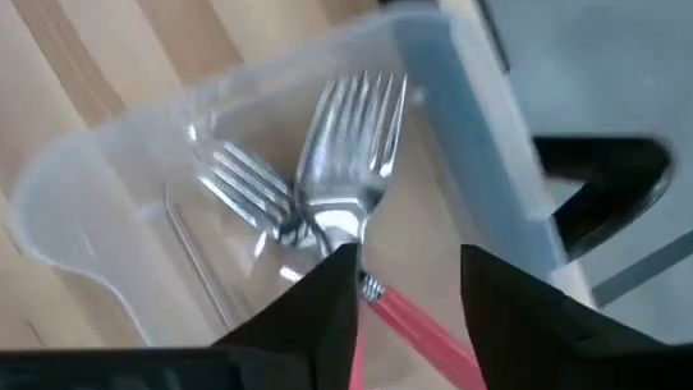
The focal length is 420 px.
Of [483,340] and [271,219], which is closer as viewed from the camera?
[483,340]

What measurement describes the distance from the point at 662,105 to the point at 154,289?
3.530 ft

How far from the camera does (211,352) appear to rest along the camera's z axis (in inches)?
1.44

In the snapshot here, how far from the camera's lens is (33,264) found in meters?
0.186

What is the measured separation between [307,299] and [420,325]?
11.7 cm

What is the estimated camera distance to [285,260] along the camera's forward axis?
0.196 m

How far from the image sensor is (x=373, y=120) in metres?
0.169

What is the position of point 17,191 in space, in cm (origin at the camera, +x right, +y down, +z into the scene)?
(-13.7, -0.2, 18.2)

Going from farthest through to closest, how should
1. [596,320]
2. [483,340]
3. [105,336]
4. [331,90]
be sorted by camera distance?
[105,336] > [331,90] > [483,340] > [596,320]

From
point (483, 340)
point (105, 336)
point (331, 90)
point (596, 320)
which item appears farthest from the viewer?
point (105, 336)

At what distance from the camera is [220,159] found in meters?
0.186

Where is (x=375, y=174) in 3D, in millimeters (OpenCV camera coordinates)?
(12, -8, 169)

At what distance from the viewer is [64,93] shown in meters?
0.178

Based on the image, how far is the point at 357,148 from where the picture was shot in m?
0.167

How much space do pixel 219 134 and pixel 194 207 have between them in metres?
0.034

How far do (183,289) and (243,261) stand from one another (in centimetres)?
3.0

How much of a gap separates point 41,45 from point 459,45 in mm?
173

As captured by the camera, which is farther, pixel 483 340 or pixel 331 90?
pixel 331 90

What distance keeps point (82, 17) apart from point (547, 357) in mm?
204

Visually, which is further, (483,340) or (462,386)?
(462,386)

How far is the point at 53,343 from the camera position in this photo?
19.1 cm

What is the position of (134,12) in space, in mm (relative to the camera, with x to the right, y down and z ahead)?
(-88, -76, 176)

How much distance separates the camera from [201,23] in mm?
179
